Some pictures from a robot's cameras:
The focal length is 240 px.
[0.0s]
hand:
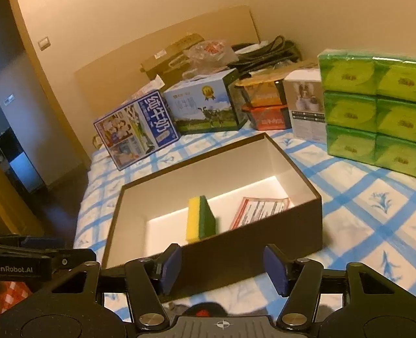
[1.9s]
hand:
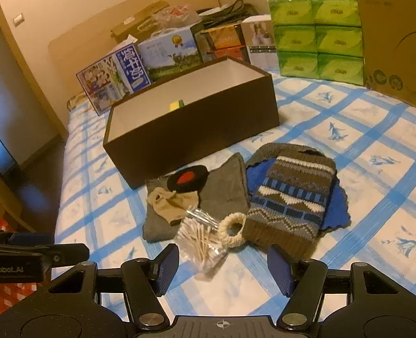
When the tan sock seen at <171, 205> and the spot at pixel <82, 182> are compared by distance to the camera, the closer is the tan sock seen at <171, 205>.
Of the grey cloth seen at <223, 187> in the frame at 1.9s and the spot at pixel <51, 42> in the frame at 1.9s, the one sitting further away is the spot at pixel <51, 42> in the frame at 1.9s.
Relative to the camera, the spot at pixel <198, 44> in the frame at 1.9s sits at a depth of 90.1 cm.
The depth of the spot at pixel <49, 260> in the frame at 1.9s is 14.4 cm.
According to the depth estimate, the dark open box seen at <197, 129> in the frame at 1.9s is 45.2 cm from the camera.
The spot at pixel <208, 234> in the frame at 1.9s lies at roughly 32.1 cm from the camera.
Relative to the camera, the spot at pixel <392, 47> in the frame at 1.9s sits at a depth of 38.2 cm.
